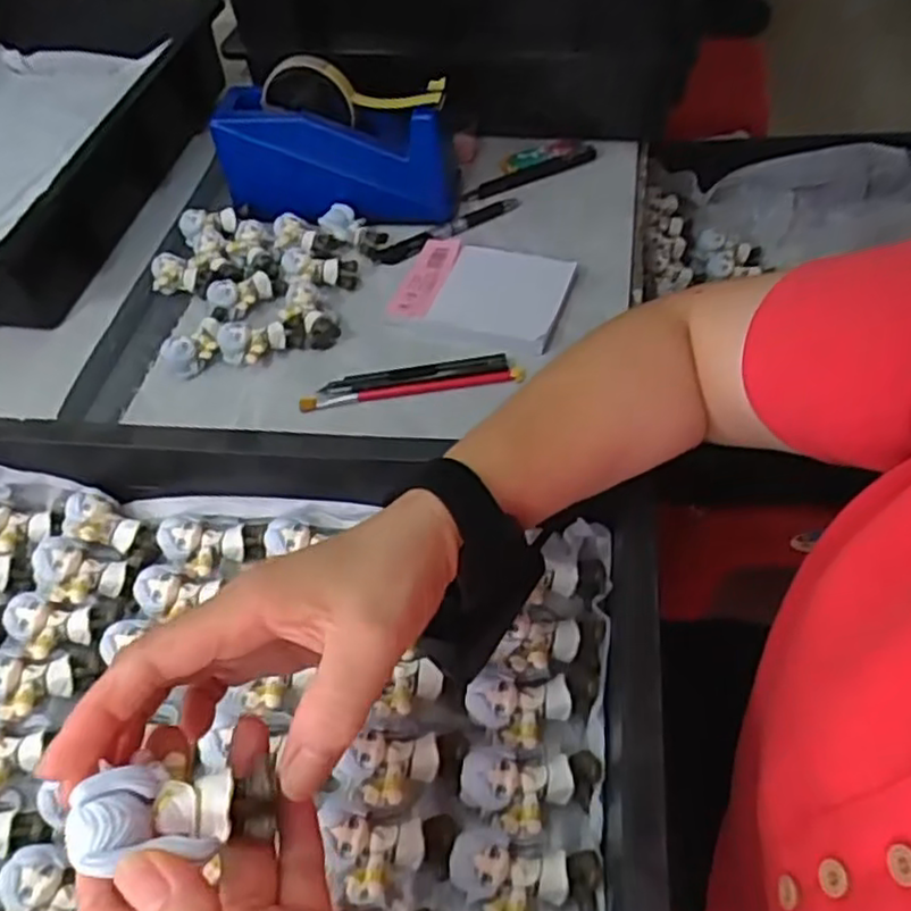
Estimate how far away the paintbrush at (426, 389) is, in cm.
58.3
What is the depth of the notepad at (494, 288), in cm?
61.7
